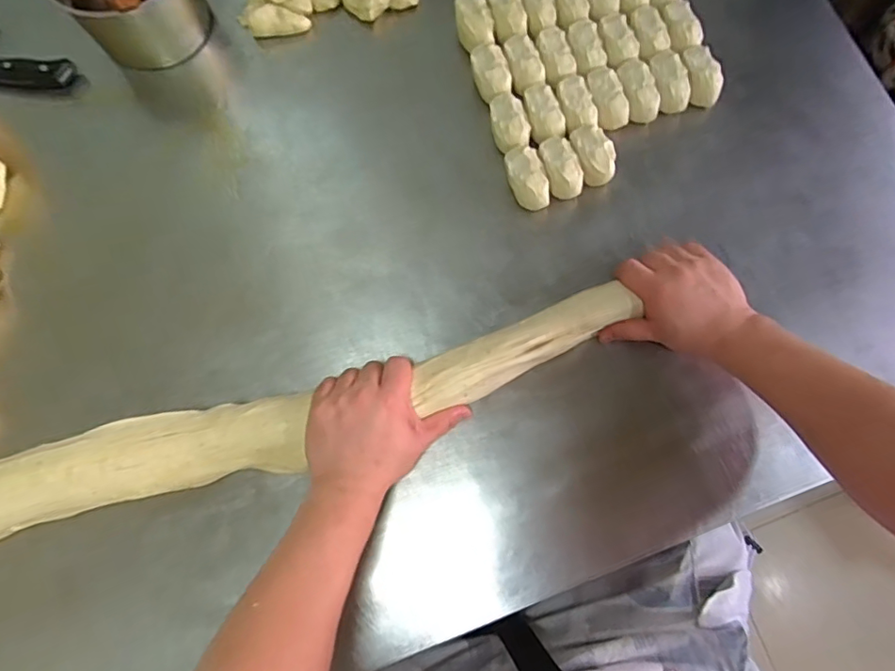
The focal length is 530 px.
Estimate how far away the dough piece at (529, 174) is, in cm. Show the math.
Edges: (516, 147), (538, 210)
Actual size ≈ 7.6 cm
Size in the image = sqrt((538 - 516)^2 + (210 - 147)^2) = 67 px
Distance from the camera = focal length * actual size / size in the image = 530 * 7.6 / 67 = 60.1 cm
